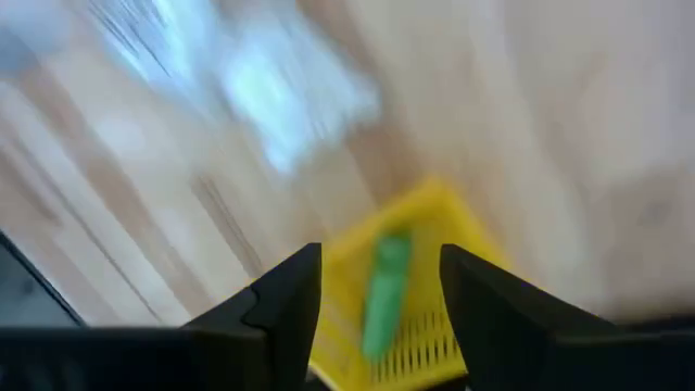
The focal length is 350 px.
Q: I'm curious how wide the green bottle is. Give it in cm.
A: 2.4
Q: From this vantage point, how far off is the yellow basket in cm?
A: 24.6
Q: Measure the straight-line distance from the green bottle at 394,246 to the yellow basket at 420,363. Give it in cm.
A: 8.6
